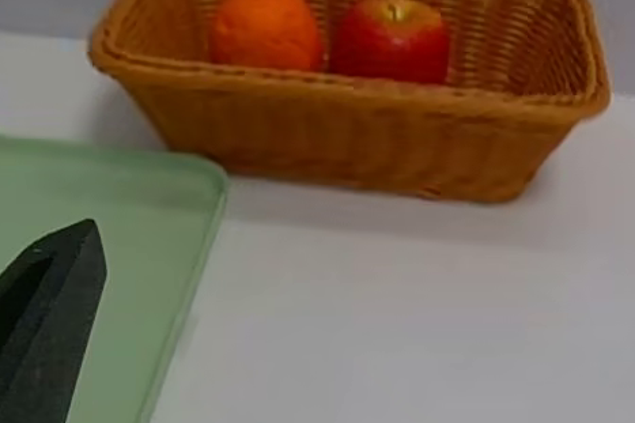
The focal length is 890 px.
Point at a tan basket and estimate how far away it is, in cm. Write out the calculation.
Position in the image: (458, 139)
Endpoints: (91, 43), (609, 98)
Apparent size = √((609 − 91)² + (98 − 43)²) = 521 px
True size ≈ 28.0 cm
Depth = focal length × true size / apparent size = 890 × 28.0 / 521 = 47.8 cm
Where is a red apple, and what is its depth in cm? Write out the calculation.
Position in the image: (392, 37)
Endpoints: (336, 31), (448, 43)
Apparent size = √((448 − 336)² + (43 − 31)²) = 113 px
True size ≈ 7.0 cm
Depth = focal length × true size / apparent size = 890 × 7.0 / 113 = 55.1 cm
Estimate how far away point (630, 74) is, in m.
0.664
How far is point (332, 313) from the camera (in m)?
0.460
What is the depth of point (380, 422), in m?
0.406
